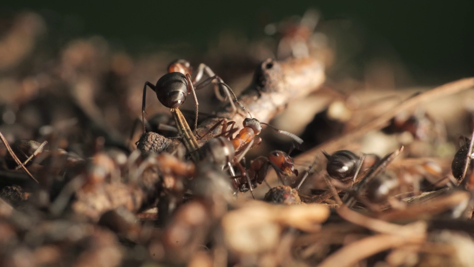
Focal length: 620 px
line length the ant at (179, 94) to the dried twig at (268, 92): 6 mm
